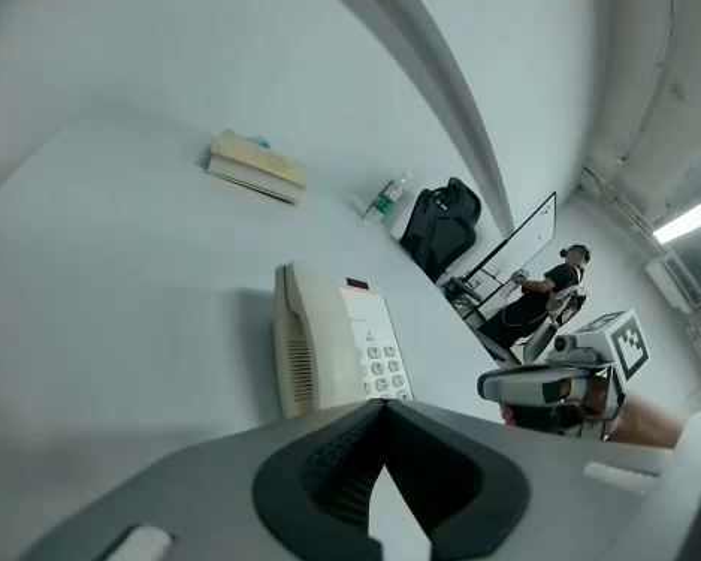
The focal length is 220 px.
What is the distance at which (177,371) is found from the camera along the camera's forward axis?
0.537ft

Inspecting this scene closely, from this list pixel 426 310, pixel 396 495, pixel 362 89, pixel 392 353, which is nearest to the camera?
pixel 396 495

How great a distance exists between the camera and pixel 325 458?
6.3cm

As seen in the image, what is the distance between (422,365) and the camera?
0.375m

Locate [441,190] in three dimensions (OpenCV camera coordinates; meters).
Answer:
(0.396, -0.407, 0.922)

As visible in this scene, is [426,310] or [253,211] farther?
[426,310]

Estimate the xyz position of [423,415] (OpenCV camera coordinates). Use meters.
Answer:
(0.029, 0.056, 0.081)

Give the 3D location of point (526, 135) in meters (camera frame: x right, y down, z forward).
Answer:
(1.247, -1.104, 1.210)

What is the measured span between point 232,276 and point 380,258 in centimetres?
43.5

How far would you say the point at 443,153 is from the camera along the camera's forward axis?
122.3 centimetres

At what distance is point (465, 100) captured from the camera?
2.973 ft

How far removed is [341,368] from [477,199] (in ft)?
3.908

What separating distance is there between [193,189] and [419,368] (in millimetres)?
504

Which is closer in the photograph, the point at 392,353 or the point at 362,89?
the point at 392,353

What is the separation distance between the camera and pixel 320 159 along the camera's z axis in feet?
3.011

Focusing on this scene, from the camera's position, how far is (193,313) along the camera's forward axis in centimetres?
21.3

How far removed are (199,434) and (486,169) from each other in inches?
81.56

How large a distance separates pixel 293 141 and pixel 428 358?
2.875 feet

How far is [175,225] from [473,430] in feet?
1.238

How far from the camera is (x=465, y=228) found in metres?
1.038

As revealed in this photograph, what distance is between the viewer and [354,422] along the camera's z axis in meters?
0.080

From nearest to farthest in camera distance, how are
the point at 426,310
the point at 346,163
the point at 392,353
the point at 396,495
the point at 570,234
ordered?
the point at 396,495 → the point at 392,353 → the point at 426,310 → the point at 346,163 → the point at 570,234

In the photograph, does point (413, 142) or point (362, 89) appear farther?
point (413, 142)
